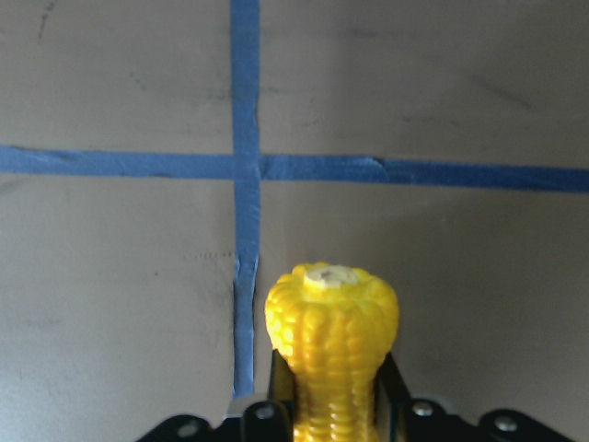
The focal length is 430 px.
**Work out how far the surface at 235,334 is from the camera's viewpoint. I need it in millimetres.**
I'd estimate 189 millimetres.

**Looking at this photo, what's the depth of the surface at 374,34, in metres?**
I'd say 0.149 metres.

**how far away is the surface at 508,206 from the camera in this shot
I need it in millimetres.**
Close to 170 millimetres.

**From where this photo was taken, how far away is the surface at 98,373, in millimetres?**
Somewhere near 195 millimetres.

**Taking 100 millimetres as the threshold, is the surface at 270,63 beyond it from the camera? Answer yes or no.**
Yes

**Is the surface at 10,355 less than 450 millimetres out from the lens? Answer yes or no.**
Yes

